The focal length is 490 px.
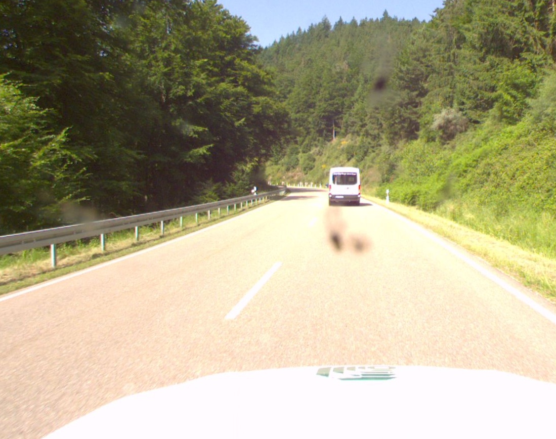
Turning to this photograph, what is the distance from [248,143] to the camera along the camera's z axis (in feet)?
207

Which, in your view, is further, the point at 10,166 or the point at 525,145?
the point at 525,145

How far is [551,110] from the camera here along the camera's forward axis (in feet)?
67.9

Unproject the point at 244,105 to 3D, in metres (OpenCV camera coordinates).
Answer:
(-4.26, -15.64, 68.34)

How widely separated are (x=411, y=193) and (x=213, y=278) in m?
26.5

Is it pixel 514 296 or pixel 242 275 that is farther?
pixel 242 275

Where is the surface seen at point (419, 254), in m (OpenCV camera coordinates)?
(3.04, 0.74, 10.18)

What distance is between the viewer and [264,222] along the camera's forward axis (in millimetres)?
19567

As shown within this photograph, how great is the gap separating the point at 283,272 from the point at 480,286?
3.32 m

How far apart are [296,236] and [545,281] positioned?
8.21 meters

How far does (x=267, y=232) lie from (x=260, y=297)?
9036 millimetres

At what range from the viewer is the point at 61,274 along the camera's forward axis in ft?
31.4

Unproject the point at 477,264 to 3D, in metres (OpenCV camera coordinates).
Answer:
(3.67, 0.82, 8.60)

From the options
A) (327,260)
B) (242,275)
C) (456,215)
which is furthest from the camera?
(456,215)

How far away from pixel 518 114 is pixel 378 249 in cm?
2615

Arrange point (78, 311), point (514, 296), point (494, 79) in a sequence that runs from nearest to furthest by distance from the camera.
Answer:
1. point (514, 296)
2. point (78, 311)
3. point (494, 79)

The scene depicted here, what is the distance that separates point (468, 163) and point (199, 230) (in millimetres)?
18093

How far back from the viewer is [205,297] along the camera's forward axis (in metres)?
7.02

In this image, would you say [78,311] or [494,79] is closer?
[78,311]

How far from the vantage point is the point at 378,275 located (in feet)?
26.5

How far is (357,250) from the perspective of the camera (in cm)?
1101

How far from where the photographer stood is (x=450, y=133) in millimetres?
44731

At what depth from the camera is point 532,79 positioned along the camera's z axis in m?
28.6
